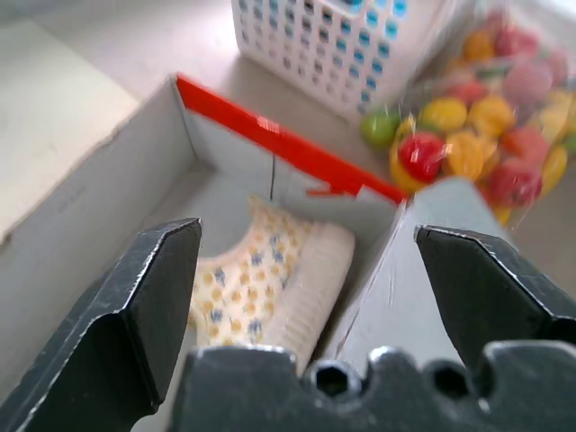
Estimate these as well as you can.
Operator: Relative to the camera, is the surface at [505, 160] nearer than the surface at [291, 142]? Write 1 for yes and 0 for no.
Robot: 0
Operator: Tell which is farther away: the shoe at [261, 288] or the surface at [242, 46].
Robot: surface at [242, 46]
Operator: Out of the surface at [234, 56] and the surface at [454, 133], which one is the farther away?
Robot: surface at [234, 56]
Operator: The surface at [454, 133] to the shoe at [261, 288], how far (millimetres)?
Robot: 167
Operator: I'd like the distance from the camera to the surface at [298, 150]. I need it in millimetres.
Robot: 192
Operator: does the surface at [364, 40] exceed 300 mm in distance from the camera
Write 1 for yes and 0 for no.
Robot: 0
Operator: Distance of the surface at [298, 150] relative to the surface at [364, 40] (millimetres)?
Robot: 90
